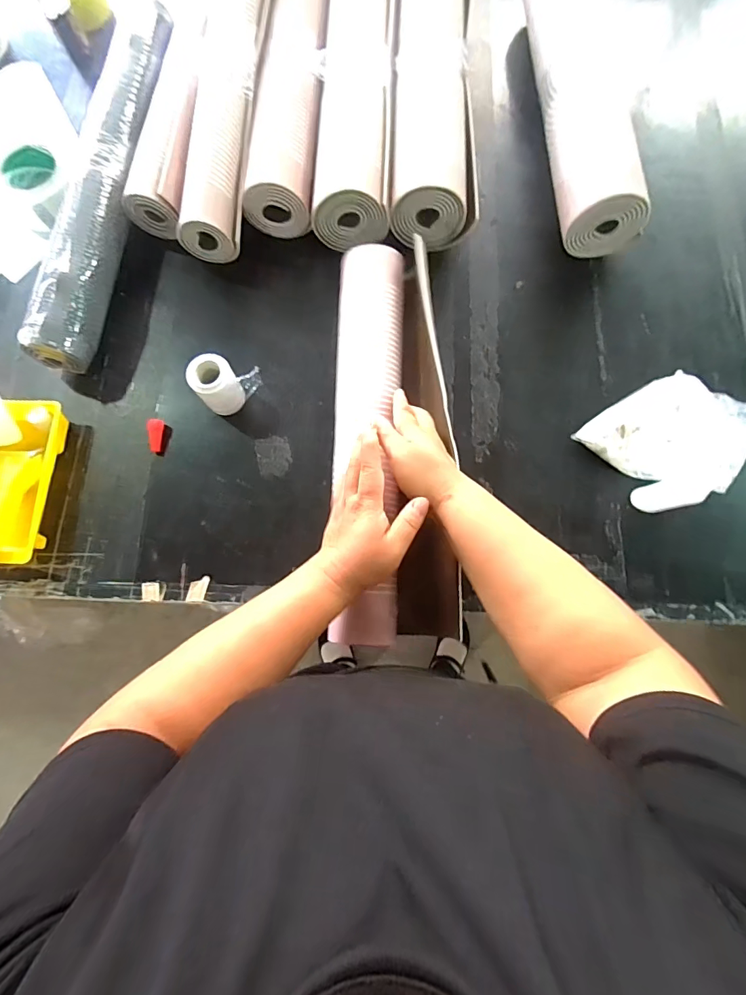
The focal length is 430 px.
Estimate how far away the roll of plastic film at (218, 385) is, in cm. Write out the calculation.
Edges: (186, 382), (261, 382)
Real size ~ 9.7 cm
Size in pixels = 261 - 186 = 75 px
Distance from the camera = focal length * real size / size in pixels = 430 * 9.7 / 75 = 55.6 cm
